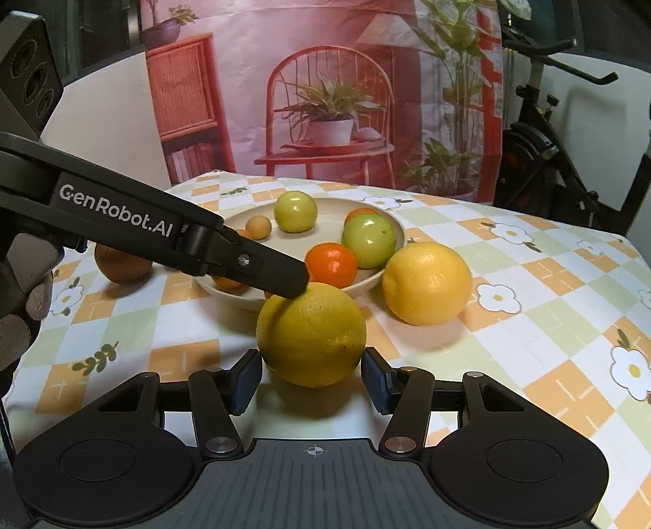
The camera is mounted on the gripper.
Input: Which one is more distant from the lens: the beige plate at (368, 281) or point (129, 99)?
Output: Point (129, 99) is further.
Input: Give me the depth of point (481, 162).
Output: It's about 100.9 cm away.
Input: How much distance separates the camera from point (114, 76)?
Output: About 80.7 cm from the camera.
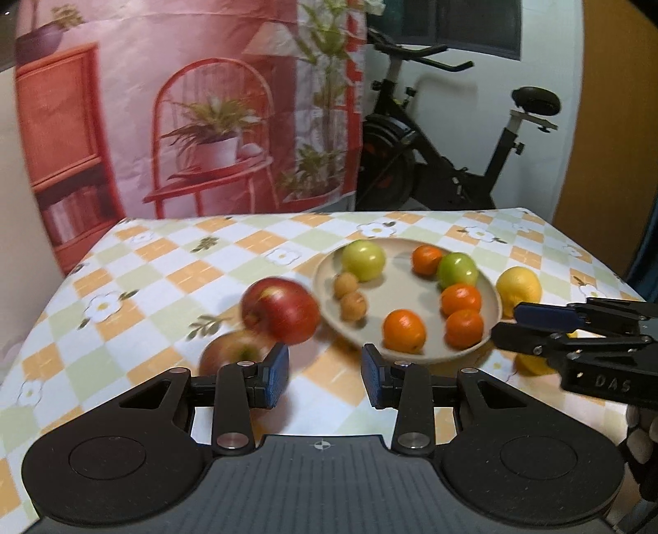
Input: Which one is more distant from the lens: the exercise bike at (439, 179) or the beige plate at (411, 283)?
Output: The exercise bike is further.
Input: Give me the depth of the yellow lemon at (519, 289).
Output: It's about 27.1 cm away.
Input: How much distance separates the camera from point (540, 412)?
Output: About 6.0 cm from the camera.
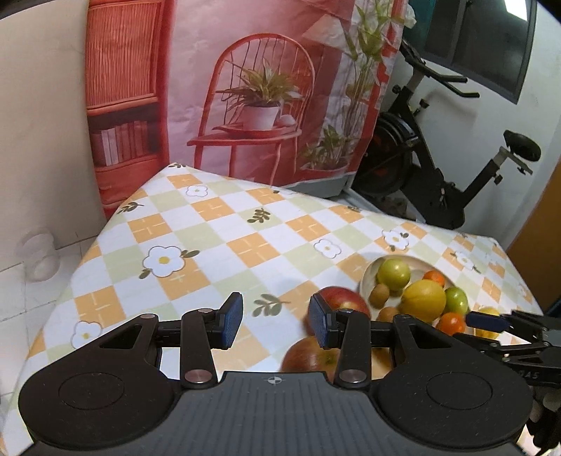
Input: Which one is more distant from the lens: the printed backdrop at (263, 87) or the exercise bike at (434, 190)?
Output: The exercise bike is further.
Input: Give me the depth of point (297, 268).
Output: It's about 36.0 cm away.
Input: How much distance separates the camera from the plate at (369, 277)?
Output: About 34.5 cm from the camera.
